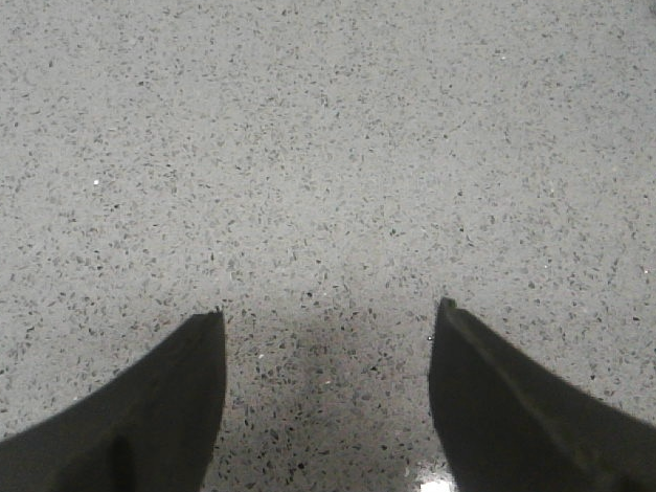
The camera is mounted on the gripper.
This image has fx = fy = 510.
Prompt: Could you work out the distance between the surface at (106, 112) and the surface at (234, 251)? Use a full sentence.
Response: The surface at (234, 251) lies at a distance from the surface at (106, 112) of about 10.1cm.

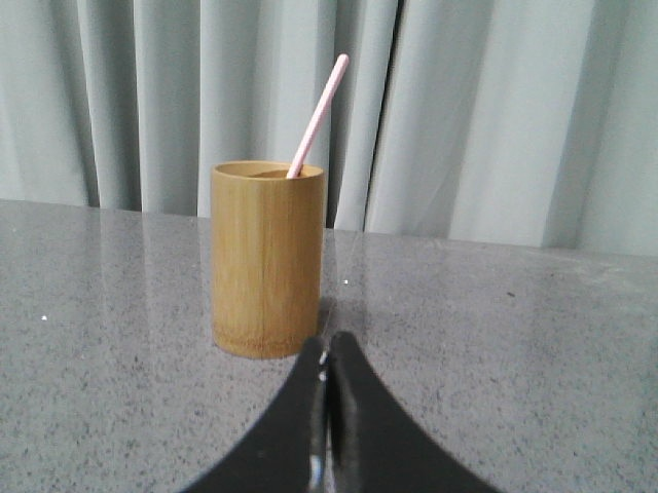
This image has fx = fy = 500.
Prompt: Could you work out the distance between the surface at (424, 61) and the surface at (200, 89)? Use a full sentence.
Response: The surface at (200, 89) lies at a distance from the surface at (424, 61) of about 29.2cm.

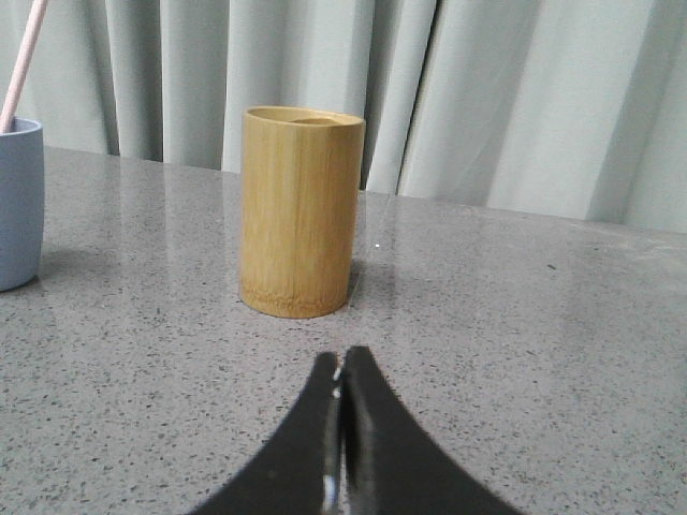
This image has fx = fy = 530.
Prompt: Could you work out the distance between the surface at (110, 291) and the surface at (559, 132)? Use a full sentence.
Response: The surface at (559, 132) lies at a distance from the surface at (110, 291) of about 53.4cm.

